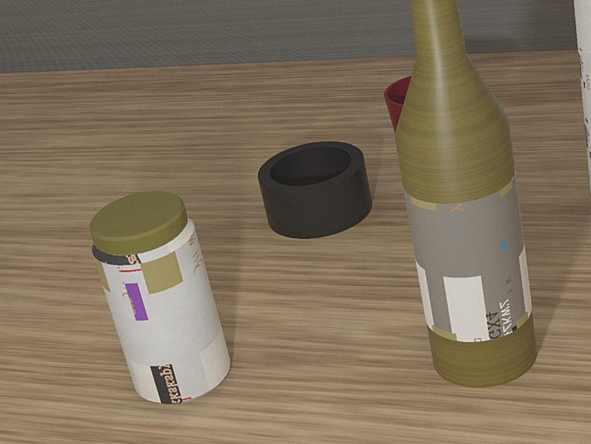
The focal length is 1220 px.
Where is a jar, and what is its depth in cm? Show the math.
Location: (159, 297)
Endpoints: (129, 195), (193, 400)
Apparent size = sqrt((193 - 129)^2 + (400 - 195)^2) = 215 px
Real size ≈ 15.8 cm
Distance = focal length * real size / apparent size = 1220 * 15.8 / 215 = 89.7 cm
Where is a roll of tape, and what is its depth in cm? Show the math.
Location: (317, 200)
Endpoints: (263, 200), (367, 179)
Apparent size = sqrt((367 - 263)^2 + (200 - 179)^2) = 106 px
Real size ≈ 9.6 cm
Distance = focal length * real size / apparent size = 1220 * 9.6 / 106 = 110.5 cm
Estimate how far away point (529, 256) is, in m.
1.004
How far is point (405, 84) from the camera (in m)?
1.107
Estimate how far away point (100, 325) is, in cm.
103.9
